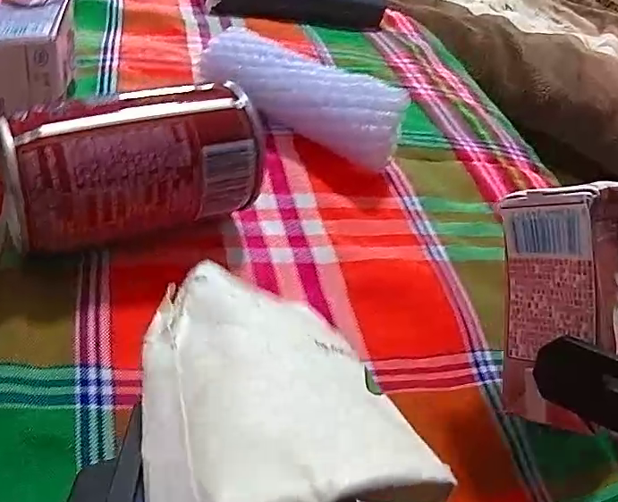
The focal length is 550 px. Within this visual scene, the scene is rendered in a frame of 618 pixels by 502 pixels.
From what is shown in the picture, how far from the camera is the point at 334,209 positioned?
0.763 feet

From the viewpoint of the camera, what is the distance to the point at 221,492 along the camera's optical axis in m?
0.074

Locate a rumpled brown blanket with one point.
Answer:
[490, 6]

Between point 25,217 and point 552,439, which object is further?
point 552,439

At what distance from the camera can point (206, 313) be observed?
115 mm

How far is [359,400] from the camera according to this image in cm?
9.5

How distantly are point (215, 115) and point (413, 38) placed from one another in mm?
299

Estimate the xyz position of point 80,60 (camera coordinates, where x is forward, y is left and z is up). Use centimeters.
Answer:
(27.3, 12.3, 10.8)

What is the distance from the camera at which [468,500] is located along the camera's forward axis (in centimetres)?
15.2

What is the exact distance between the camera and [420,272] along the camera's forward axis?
21.8cm

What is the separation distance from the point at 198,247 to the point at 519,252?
111mm

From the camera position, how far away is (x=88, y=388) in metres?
0.145

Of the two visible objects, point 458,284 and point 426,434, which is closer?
point 426,434

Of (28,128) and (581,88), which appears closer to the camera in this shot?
(28,128)

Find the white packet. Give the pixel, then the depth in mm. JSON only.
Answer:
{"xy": [267, 410], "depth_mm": 88}

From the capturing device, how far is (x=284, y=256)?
20.5cm

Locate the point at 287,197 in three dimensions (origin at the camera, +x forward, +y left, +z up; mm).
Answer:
(231, 9, 22)

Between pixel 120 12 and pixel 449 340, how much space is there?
291mm

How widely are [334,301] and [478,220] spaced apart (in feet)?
0.322
